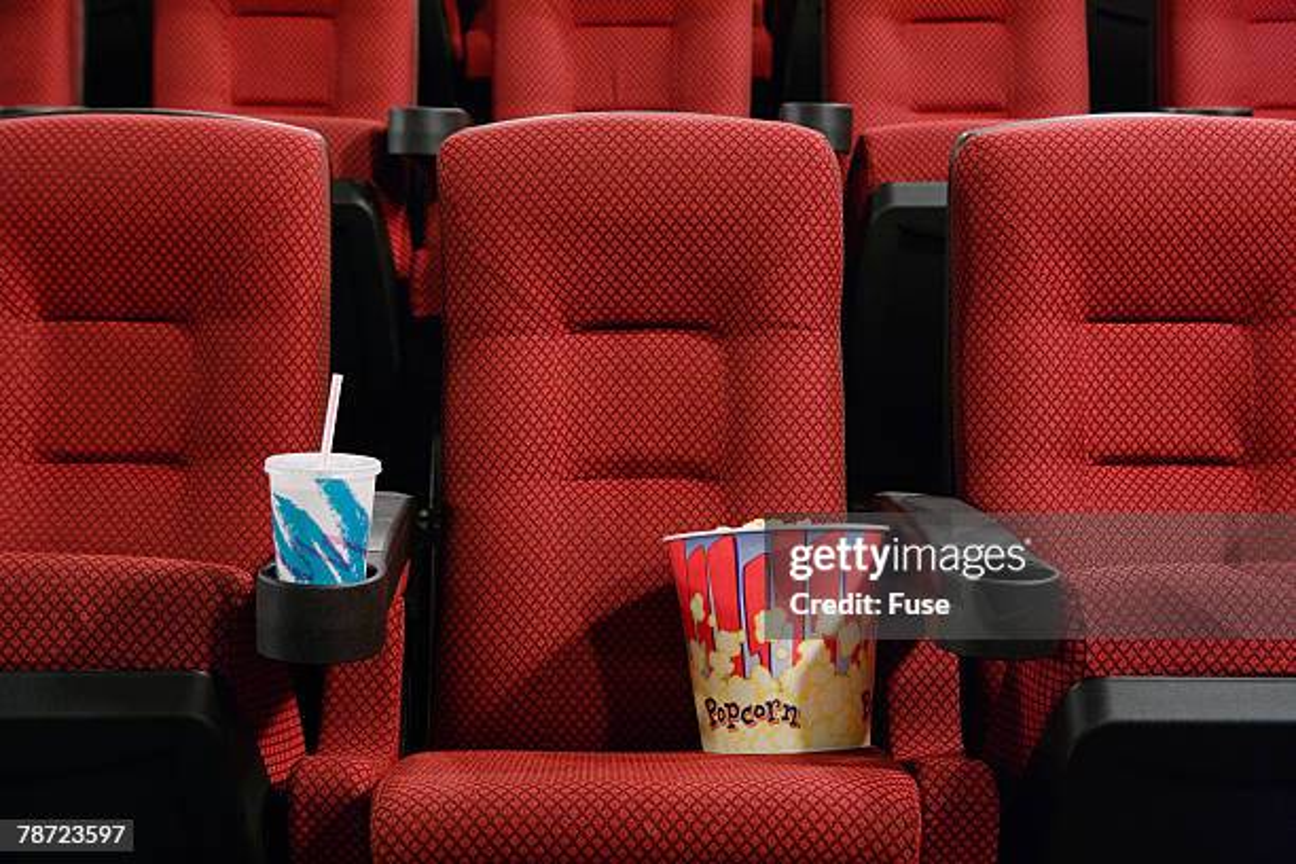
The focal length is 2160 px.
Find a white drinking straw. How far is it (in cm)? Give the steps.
Location: (331, 420)
Opposite edges: (325, 466), (337, 375)
Span in the image = sqrt((337 - 325)^2 + (466 - 375)^2) = 92 px
Physical span ≈ 7.8 cm
Distance from the camera = focal length * physical span / span in the image = 2160 * 7.8 / 92 = 183.1 cm
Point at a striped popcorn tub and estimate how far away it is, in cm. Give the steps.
Location: (776, 640)
Opposite edges: (740, 528), (810, 750)
Span in the image = sqrt((810 - 740)^2 + (750 - 528)^2) = 233 px
Physical span ≈ 21.7 cm
Distance from the camera = focal length * physical span / span in the image = 2160 * 21.7 / 233 = 201.2 cm
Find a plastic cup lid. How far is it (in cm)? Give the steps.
Location: (318, 464)
Opposite edges: (265, 464), (382, 466)
Span in the image = sqrt((382 - 265)^2 + (466 - 464)^2) = 117 px
Physical span ≈ 9.6 cm
Distance from the camera = focal length * physical span / span in the image = 2160 * 9.6 / 117 = 177.2 cm
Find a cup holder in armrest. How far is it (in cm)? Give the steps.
Location: (322, 619)
Opposite edges: (257, 623), (386, 615)
Span in the image = sqrt((386 - 257)^2 + (623 - 615)^2) = 129 px
Physical span ≈ 10.6 cm
Distance from the camera = focal length * physical span / span in the image = 2160 * 10.6 / 129 = 177.5 cm
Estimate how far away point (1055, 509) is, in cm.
210.9
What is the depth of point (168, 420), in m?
2.128
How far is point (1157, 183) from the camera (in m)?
2.162
